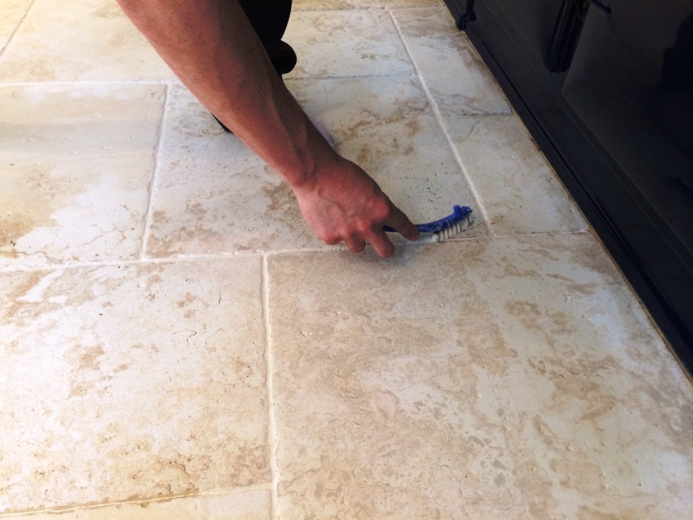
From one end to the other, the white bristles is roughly 2.2 in.
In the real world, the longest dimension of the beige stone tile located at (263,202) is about 15.3 in.
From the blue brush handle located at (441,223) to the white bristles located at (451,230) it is 0.6 in.
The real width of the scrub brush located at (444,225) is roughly 1.0 in.
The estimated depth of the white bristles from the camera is 39.3 in.
